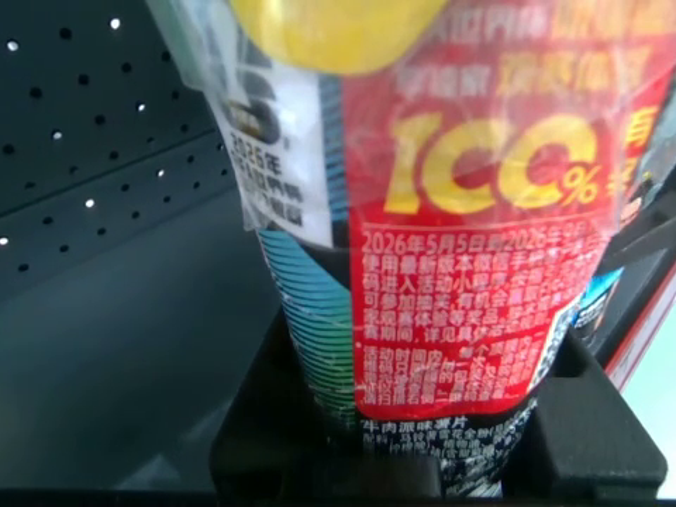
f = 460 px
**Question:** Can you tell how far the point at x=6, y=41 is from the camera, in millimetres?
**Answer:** 235 millimetres.

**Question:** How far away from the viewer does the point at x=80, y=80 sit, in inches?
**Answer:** 10.7 inches.

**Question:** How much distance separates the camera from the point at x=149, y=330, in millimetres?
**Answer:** 295 millimetres.

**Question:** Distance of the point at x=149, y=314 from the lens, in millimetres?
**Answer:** 302 millimetres.

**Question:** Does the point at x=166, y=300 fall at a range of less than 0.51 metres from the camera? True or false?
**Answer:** True.

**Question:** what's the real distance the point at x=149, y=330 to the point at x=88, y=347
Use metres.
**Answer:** 0.035 metres.

